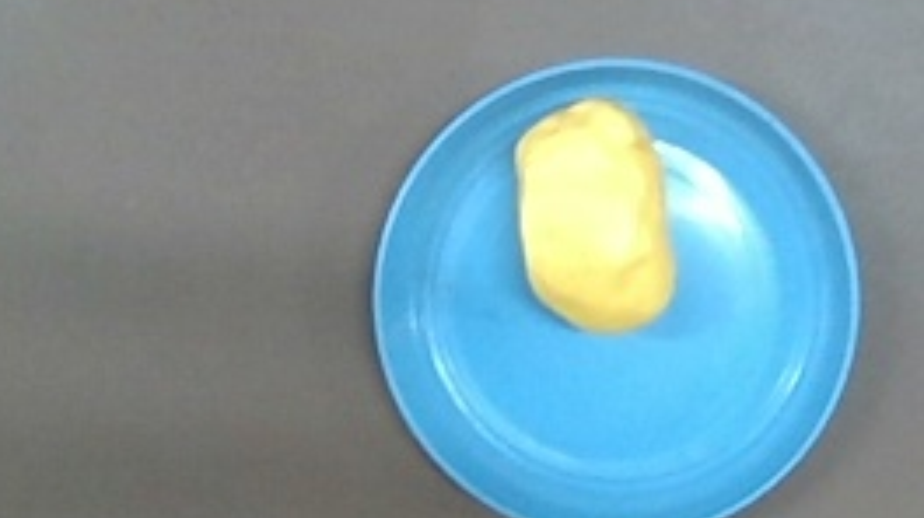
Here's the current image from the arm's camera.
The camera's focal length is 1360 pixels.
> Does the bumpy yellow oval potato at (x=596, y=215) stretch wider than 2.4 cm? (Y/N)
Y
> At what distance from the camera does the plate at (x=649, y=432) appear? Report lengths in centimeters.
Approx. 56.9 cm
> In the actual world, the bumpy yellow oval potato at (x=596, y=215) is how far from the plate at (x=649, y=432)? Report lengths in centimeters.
Approx. 10.5 cm
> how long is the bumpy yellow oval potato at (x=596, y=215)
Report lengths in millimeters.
Approx. 87 mm
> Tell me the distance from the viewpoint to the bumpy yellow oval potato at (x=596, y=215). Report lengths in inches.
Approx. 20.1 in
